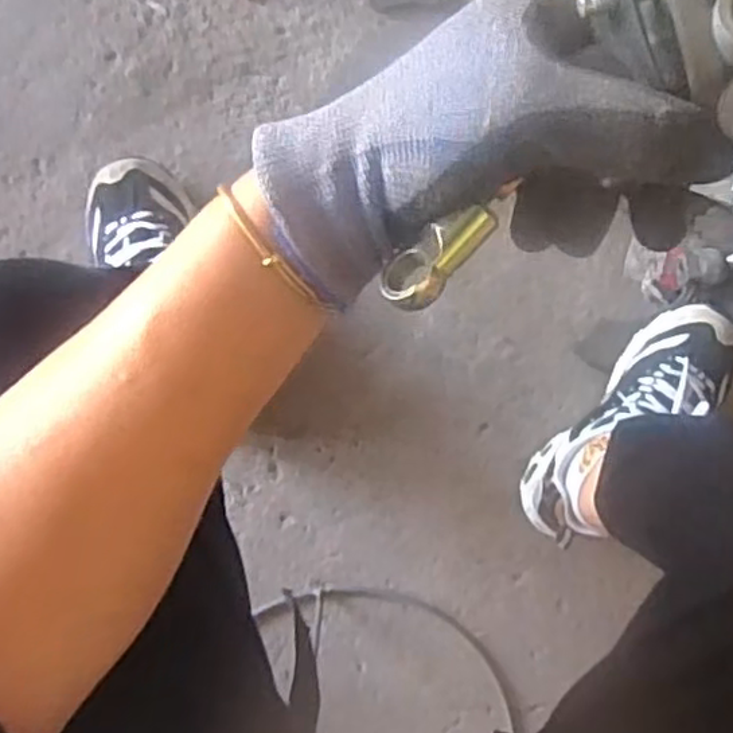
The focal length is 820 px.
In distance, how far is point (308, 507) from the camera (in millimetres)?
841

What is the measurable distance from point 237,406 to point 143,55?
61.8 cm

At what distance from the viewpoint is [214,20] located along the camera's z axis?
2.511ft

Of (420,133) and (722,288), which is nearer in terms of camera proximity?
(420,133)

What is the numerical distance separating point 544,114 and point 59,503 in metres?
0.172

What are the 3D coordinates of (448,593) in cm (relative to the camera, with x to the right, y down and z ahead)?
(8.5, 22.2, 85.2)

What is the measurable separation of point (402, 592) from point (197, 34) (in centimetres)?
58.2

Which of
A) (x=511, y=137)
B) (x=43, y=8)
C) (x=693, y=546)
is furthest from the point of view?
(x=43, y=8)

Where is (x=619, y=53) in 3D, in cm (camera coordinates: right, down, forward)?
(7.1, -8.9, 21.8)

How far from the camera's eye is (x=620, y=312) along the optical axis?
0.803 metres

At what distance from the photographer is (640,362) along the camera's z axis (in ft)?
2.460

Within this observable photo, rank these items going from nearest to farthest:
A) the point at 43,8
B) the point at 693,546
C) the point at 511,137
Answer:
the point at 511,137 → the point at 693,546 → the point at 43,8

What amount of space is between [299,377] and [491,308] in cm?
20.3

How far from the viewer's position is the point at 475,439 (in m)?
0.831

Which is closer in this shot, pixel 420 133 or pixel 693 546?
pixel 420 133

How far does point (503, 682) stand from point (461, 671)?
0.044m

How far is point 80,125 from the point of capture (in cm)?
77.8

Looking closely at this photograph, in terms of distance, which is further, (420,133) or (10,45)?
(10,45)

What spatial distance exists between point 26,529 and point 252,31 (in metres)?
0.636

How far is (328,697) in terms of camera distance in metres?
0.867

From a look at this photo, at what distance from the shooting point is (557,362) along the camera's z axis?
816 millimetres

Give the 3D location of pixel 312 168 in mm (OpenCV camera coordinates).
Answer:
(-15, -57, 231)

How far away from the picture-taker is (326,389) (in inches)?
32.71
